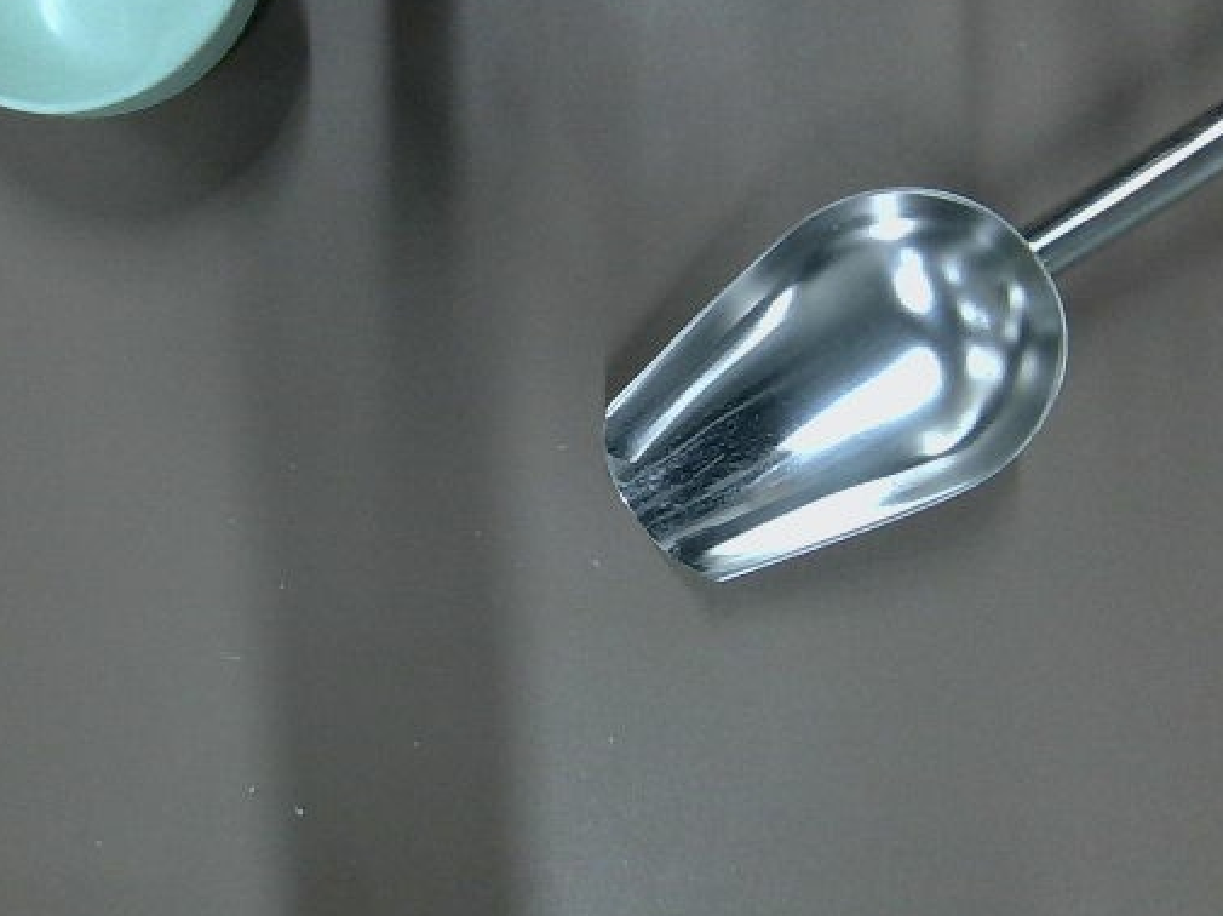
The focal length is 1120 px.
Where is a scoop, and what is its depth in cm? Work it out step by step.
Location: (875, 369)
Endpoints: (903, 191), (1011, 461)
Size in pixels = √((1011 − 903)² + (461 − 191)²) = 291 px
True size ≈ 9.0 cm
Distance = focal length × true size ÷ size in pixels = 1120 × 9.0 ÷ 291 = 34.6 cm
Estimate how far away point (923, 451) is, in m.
0.360
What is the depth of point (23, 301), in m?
0.420
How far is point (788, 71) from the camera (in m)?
0.382
